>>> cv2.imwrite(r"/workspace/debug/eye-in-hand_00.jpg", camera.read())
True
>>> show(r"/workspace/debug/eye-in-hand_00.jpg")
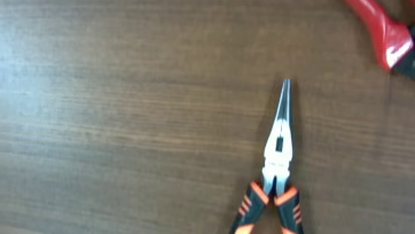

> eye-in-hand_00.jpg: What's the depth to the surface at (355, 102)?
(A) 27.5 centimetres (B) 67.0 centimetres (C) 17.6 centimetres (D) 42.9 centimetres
A
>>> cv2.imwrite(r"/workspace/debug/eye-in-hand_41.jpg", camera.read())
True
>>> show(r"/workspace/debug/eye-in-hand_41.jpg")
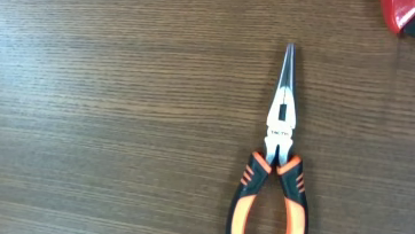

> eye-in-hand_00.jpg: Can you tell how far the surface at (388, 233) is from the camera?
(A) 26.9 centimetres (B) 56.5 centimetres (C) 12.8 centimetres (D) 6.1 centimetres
A
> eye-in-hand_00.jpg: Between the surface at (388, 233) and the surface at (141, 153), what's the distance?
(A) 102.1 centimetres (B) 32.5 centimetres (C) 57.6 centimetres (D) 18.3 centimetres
D
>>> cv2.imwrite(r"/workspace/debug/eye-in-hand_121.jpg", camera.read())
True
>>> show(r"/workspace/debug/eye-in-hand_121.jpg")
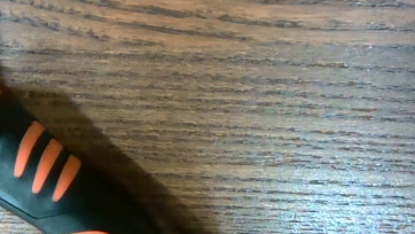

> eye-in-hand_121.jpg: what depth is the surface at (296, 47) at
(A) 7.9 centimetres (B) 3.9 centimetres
A
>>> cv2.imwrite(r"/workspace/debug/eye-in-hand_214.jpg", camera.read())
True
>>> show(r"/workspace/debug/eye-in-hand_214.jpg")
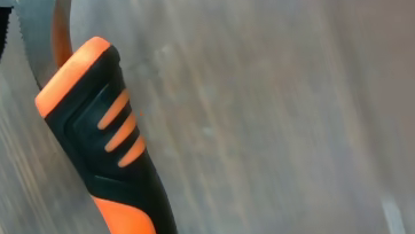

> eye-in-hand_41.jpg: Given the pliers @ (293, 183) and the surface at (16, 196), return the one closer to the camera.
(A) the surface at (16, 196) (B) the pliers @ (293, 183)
B
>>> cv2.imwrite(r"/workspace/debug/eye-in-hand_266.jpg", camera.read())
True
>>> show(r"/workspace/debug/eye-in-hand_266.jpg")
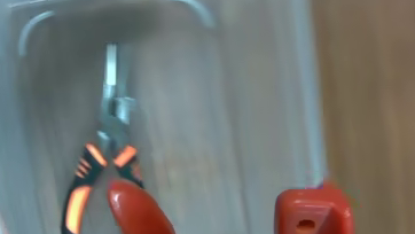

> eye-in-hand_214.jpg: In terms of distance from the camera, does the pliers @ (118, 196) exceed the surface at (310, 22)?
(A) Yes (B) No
B
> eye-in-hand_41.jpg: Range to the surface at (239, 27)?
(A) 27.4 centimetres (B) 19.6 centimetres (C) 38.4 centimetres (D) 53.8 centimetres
A
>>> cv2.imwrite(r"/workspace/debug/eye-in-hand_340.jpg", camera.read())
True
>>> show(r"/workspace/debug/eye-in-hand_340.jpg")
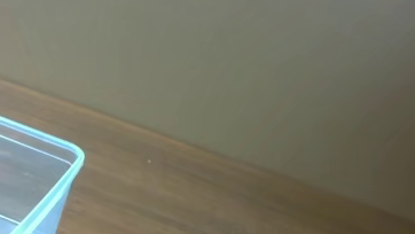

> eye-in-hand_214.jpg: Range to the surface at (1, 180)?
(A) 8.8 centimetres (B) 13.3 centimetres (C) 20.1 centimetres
B
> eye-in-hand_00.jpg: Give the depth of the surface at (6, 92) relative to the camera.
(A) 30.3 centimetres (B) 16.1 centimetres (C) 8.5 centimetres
A
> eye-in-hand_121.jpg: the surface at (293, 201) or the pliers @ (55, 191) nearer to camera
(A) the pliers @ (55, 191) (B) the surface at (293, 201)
A
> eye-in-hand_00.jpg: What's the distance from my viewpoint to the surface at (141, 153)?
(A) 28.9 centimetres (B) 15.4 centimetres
A
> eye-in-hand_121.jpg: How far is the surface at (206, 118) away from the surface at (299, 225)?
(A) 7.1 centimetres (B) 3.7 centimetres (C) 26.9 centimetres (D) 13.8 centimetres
B
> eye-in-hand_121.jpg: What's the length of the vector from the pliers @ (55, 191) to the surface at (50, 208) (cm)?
0.3 centimetres
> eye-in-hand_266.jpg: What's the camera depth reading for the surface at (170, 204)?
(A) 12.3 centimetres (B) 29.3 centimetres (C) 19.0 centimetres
B
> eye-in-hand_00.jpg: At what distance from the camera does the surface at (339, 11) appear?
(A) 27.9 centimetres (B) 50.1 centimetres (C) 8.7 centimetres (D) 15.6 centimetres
A
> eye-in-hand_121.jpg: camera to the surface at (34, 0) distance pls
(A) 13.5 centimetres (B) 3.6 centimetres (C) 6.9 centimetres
C
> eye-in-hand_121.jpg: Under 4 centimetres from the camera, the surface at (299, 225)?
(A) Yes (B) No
B
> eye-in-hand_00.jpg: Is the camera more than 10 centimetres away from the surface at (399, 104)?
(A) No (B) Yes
B
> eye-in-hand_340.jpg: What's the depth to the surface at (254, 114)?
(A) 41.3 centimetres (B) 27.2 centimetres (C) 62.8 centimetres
C
